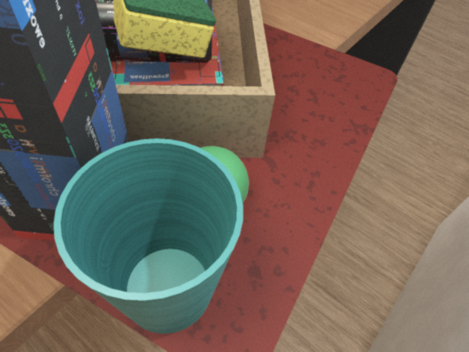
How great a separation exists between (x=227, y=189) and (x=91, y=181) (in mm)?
71

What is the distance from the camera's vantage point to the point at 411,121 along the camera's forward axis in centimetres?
132.9

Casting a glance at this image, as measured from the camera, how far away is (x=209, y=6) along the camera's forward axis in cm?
33.9

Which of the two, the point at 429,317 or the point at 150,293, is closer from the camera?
the point at 150,293

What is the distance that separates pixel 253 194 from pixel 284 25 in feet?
0.845

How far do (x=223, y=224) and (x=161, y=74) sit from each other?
0.213 meters

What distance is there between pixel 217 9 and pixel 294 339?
726 millimetres

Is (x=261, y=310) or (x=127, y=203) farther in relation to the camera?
(x=261, y=310)

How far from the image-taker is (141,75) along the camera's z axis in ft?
1.220

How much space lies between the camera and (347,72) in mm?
428

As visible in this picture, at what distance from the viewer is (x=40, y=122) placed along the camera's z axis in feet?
0.594

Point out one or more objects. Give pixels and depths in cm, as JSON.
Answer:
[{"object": "cup", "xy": [151, 229], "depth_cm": 26.3}]

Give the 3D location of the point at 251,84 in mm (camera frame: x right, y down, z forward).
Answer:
(16, -84, 351)

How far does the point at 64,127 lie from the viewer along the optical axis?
7.22 inches

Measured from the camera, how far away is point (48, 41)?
161mm

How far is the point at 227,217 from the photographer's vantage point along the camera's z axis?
8.21 inches

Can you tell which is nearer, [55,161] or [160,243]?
[55,161]

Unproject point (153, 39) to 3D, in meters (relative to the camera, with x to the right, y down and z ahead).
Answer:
(-0.066, -0.110, 0.311)
